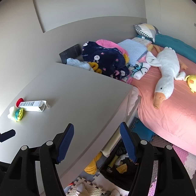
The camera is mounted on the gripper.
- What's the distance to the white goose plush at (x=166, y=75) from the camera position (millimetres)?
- about 561 millimetres
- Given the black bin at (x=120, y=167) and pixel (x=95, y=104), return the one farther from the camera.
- the black bin at (x=120, y=167)
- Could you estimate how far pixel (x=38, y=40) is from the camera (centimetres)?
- about 36.7 centimetres
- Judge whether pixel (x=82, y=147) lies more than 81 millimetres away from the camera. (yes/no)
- yes
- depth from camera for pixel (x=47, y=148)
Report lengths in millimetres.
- about 62 millimetres
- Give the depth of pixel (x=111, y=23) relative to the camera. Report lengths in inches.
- about 28.8 inches
